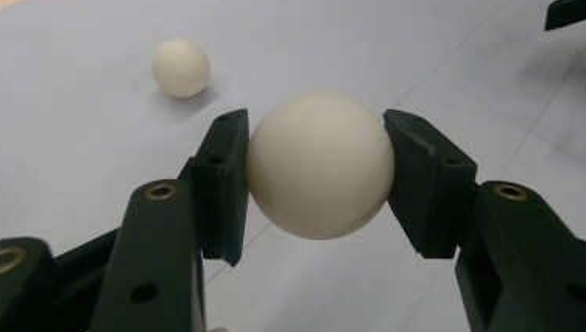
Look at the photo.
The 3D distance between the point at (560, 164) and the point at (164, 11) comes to 35.4 centimetres.
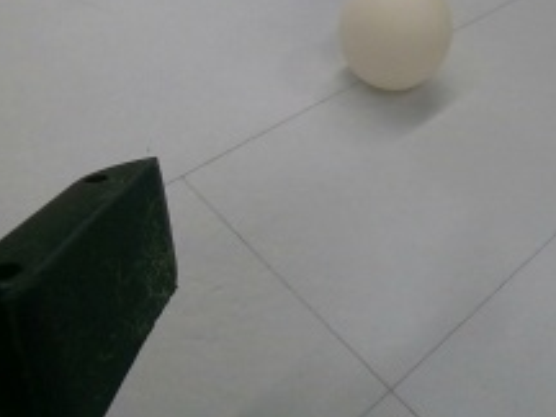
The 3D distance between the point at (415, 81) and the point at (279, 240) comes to 7.6 centimetres.
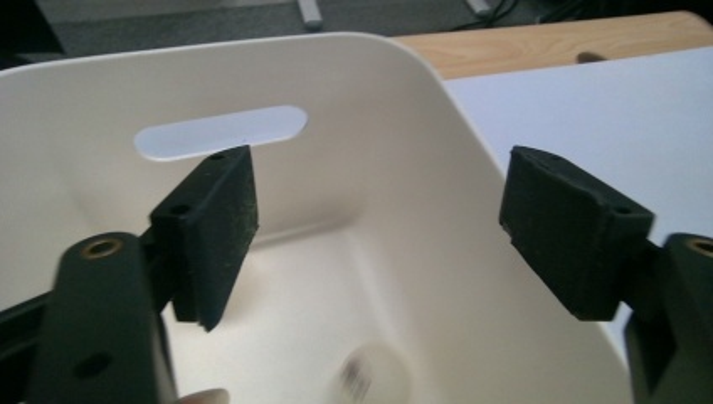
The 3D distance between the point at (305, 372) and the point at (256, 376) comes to 2.9 centimetres.
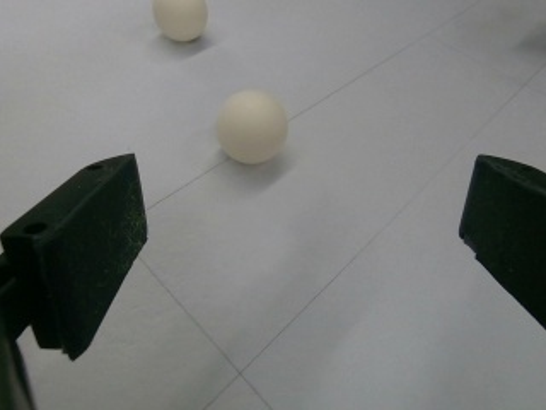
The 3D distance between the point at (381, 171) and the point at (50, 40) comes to 26.0 centimetres.
